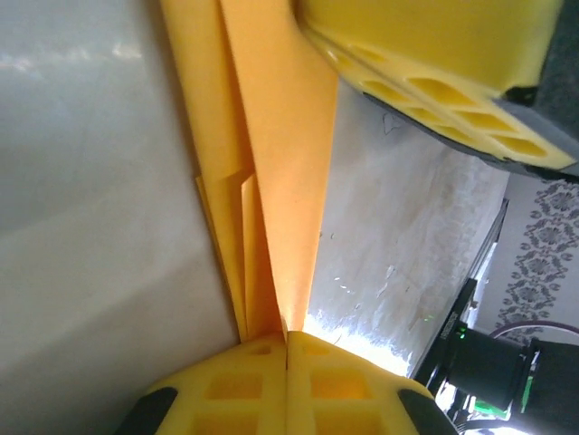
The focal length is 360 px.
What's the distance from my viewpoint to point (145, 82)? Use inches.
1.9 inches.

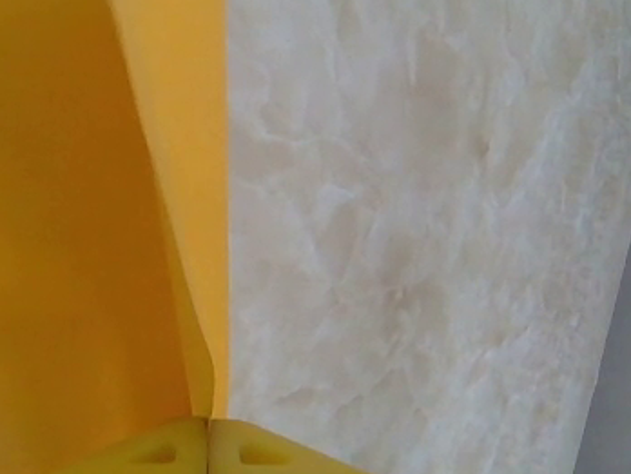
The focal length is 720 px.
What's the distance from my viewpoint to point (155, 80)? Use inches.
5.9 inches.

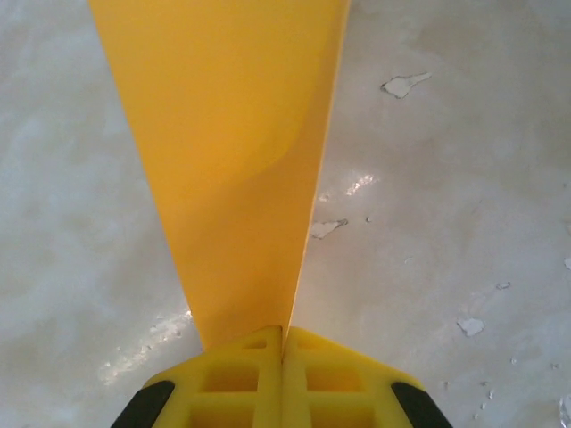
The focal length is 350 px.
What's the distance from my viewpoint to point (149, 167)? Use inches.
4.3 inches.

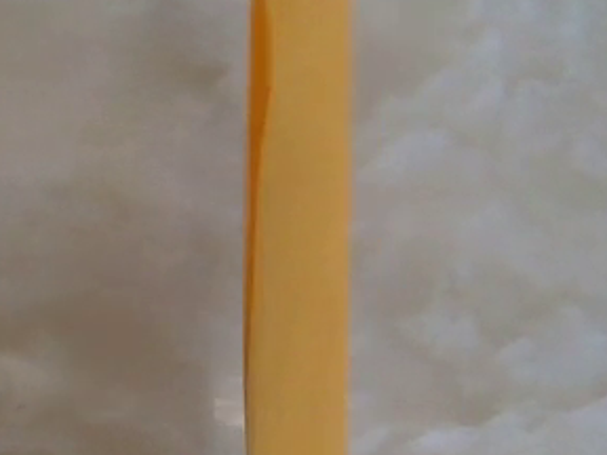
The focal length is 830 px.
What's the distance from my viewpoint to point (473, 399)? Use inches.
9.2 inches.

